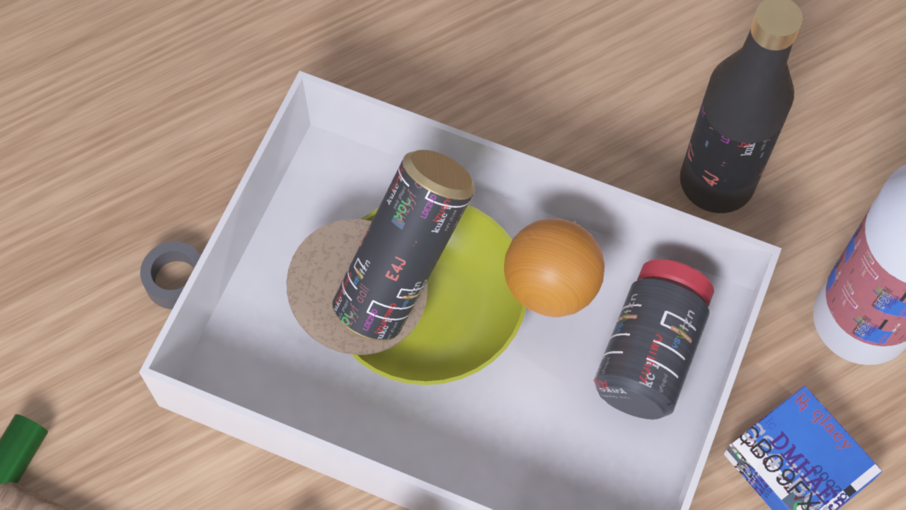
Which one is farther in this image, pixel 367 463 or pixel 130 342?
pixel 130 342

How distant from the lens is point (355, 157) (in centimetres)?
115.1

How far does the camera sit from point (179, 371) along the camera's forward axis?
107.1 centimetres

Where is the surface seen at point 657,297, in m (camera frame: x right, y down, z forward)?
(0.146, 0.030, 1.040)

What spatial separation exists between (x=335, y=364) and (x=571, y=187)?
21.8cm

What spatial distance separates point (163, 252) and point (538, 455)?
320 millimetres

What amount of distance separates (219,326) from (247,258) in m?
0.058

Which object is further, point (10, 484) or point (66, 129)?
point (66, 129)

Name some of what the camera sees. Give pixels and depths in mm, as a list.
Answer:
- bottle (742, 112): 1002 mm

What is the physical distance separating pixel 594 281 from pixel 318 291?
20.0cm

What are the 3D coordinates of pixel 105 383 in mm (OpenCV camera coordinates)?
(-257, 95, 1077)

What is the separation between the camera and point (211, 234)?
112.7 centimetres

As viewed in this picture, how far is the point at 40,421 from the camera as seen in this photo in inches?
41.94

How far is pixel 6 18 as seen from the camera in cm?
120.5

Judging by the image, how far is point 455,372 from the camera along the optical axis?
1.053 metres

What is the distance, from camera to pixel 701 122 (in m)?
1.052

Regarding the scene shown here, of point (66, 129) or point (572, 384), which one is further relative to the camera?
point (66, 129)

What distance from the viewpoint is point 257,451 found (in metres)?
1.057
